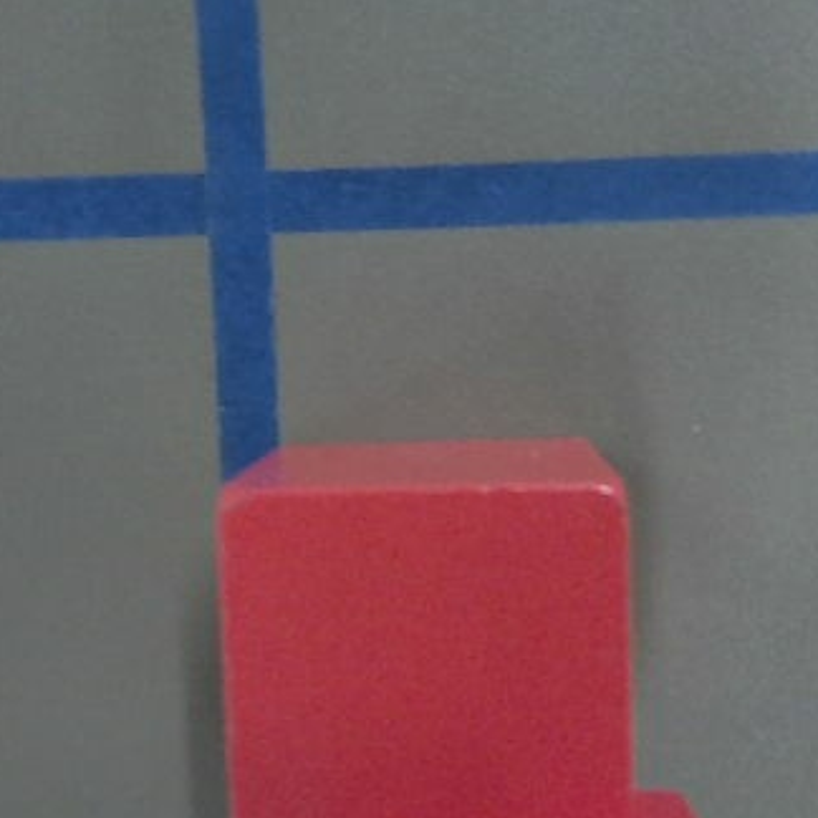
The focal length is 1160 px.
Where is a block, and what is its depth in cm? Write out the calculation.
Location: (422, 597)
Edges: (224, 661), (626, 653)
Span in pixels = √((626 - 224)² + (661 - 653)²) = 402 px
Physical span ≈ 4.9 cm
Depth = focal length × physical span / span in pixels = 1160 × 4.9 / 402 = 14.1 cm
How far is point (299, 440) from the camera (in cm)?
19.1
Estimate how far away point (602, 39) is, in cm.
18.4
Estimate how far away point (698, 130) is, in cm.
18.5
